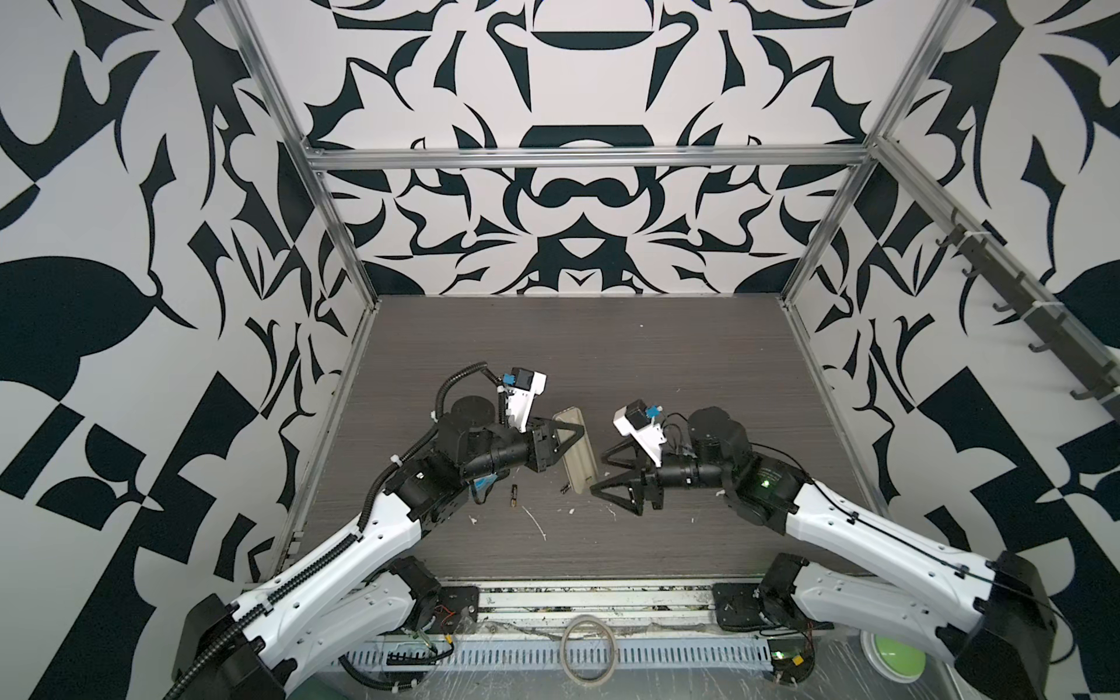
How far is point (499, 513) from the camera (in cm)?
86.1
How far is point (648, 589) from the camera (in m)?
0.789
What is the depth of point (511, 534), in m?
0.839
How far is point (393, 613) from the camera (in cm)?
61.0
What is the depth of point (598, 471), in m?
0.709
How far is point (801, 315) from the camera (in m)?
1.251
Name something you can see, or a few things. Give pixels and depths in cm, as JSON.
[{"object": "coiled beige cable", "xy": [588, 616], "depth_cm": 76.8}]
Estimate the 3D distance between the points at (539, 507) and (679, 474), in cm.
35.3
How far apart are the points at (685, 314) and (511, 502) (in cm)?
69.2
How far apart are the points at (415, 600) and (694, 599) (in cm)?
46.9
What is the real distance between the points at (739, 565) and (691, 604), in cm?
11.6
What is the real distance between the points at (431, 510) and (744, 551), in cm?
60.1
